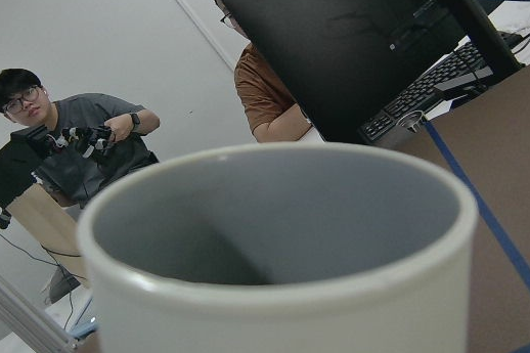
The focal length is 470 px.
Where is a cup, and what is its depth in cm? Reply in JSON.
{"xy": [285, 261], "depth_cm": 14.5}
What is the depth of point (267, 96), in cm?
147.6
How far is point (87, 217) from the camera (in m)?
0.108
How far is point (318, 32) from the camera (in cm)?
74.4
